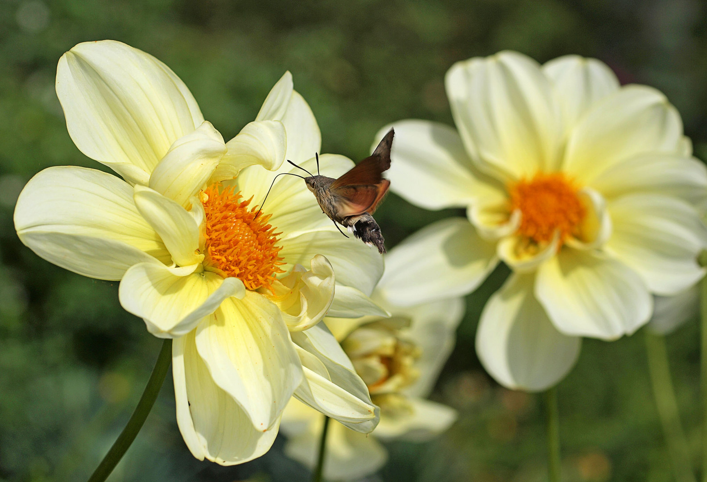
Query: Work out how far the hummingbird hawk-moth at <353, 194> is from the camera's viewpoint.
[a] 13.1 centimetres [b] 24.2 centimetres
Result: b
Query: how far is the hummingbird hawk-moth at <353, 194> from the partially opened flower at <204, 245> in real life
[a] 2.2 centimetres [b] 4.1 centimetres
Result: b
Query: Guess how far the partially opened flower at <204, 245> is from the lens.
[a] 16.2 centimetres [b] 24.5 centimetres
Result: b
